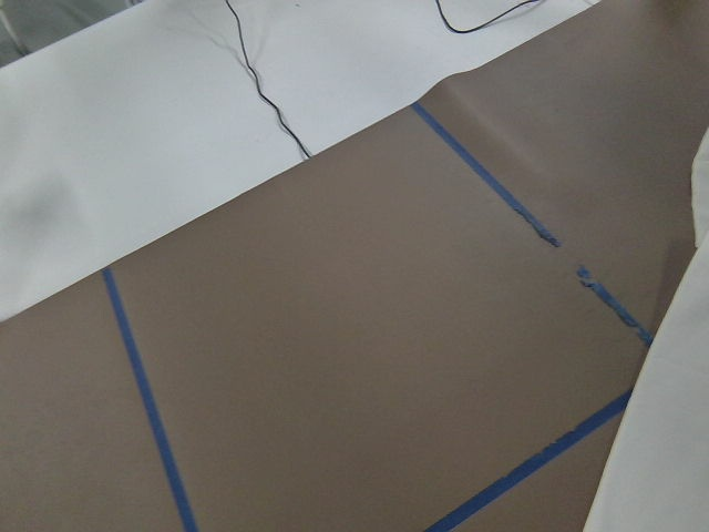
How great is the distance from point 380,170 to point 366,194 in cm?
3.7

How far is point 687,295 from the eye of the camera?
456 millimetres

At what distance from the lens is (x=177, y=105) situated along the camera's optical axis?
85.0 cm

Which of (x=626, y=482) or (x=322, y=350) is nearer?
(x=626, y=482)

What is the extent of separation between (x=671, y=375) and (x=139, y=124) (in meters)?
0.809

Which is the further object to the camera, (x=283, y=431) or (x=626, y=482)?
(x=283, y=431)

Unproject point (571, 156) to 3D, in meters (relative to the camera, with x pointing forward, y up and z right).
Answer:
(0.552, 0.120, 0.231)

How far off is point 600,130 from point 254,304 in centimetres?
41.8

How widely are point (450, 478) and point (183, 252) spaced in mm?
359

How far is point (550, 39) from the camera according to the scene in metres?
0.648

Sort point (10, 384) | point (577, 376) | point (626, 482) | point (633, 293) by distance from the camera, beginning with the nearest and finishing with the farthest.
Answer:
point (626, 482), point (577, 376), point (633, 293), point (10, 384)

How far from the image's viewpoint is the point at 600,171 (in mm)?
537

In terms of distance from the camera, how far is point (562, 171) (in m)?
0.544

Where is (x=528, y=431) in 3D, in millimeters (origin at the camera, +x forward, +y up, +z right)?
(420, -133, 142)

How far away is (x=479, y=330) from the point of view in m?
0.470

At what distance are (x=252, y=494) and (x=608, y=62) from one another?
24.05 inches

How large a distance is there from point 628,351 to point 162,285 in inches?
17.93

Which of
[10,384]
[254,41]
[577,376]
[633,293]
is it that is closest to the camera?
[577,376]

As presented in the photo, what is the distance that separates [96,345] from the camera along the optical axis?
52.3 centimetres

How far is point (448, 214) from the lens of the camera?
1.763ft

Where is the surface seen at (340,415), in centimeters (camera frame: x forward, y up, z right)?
(45.1, -12.8, -1.3)

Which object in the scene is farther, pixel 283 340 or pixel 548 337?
pixel 283 340

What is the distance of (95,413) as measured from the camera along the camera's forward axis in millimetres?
486
